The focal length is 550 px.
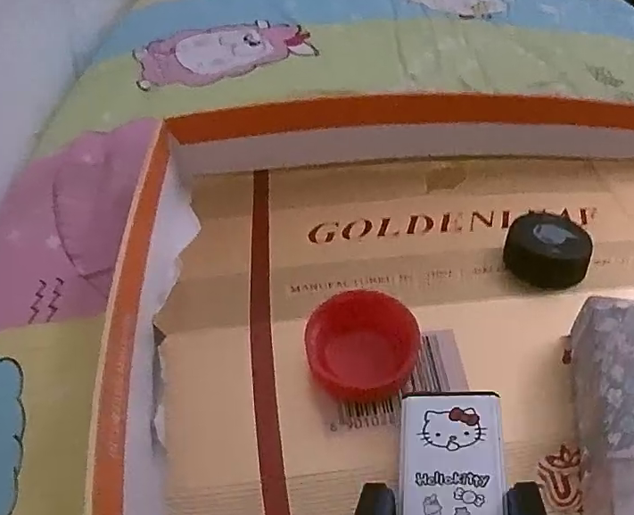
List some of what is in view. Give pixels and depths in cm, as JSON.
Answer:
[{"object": "orange-rimmed tray", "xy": [129, 360], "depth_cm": 14.0}]

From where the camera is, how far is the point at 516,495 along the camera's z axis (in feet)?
0.329

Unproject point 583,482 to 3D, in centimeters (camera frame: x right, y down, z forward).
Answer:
(6.6, 5.6, 11.7)

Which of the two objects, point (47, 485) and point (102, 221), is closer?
point (47, 485)

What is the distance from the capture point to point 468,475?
0.112m

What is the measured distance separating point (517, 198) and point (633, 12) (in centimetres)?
40.1

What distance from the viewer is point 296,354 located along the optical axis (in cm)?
15.3

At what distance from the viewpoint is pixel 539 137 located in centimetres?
22.1

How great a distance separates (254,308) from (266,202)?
0.057 meters

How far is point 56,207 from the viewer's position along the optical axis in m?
0.230

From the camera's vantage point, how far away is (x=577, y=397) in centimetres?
13.3

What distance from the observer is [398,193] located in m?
0.211

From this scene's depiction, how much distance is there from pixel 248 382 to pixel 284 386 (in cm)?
1.0

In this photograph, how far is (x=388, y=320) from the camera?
145mm

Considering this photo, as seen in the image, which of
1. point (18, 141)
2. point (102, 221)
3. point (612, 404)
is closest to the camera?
point (612, 404)

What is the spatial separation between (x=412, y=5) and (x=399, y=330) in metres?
0.338

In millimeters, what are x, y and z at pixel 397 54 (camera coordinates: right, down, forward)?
(43, -126, 320)

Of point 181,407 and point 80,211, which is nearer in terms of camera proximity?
point 181,407
